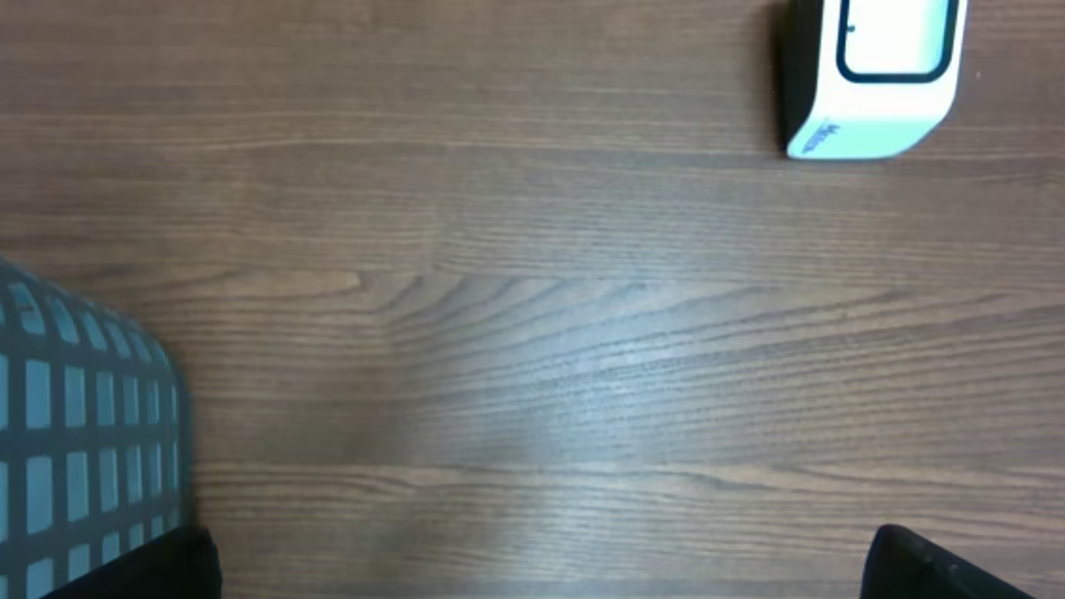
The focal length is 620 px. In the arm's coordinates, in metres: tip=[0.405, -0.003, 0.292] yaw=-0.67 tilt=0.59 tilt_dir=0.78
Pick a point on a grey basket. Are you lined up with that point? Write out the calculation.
Grey basket: at (55, 395)
Going straight down, the gripper lands at: (491, 457)
Gap right in the picture ≈ -0.169 m
Gap up in the picture ≈ 0.030 m
Picture right, in the arm's axes = (cos(yaw), sin(yaw)) = (cos(-0.67), sin(-0.67)) = (0.784, -0.621)
Picture up, in the arm's axes = (-sin(yaw), cos(yaw)) = (0.621, 0.784)
Move = gap right * picture right + gap up * picture up = -0.169 * (0.784, -0.621) + 0.030 * (0.621, 0.784) = (-0.114, 0.128) m
Target = tip + move = (0.405, -0.003) + (-0.114, 0.128) = (0.291, 0.125) m
Distance to move = sqrt((-0.114)^2 + 0.128^2) = 0.171 m
Lined up (within 0.02 m)? 0.171 >= 0.02, so no
